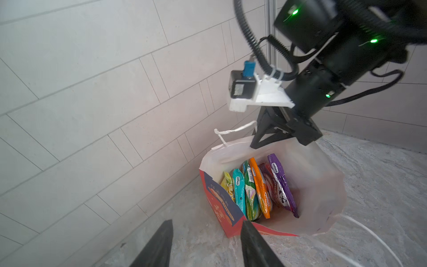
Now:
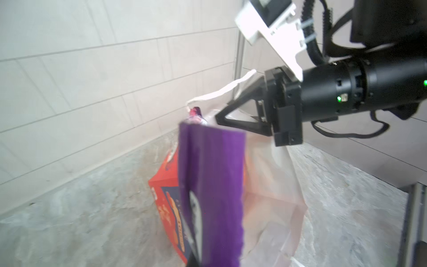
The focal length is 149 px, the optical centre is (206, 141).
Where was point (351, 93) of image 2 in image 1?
moved
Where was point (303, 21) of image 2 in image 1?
moved
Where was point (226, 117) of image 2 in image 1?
moved
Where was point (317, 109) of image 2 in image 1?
moved
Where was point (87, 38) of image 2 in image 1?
[149, 102]
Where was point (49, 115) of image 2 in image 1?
[128, 169]
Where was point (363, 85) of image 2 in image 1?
moved
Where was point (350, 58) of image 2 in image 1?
moved
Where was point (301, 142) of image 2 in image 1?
moved
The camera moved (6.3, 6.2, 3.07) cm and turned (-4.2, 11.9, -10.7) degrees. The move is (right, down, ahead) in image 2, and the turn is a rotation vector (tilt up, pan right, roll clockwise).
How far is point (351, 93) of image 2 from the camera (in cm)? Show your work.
In image 1: it moved, so can't triangulate
Depth ≈ 15.3 cm
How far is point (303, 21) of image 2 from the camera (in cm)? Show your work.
In image 1: it moved, so can't triangulate
Depth ≈ 14.4 cm
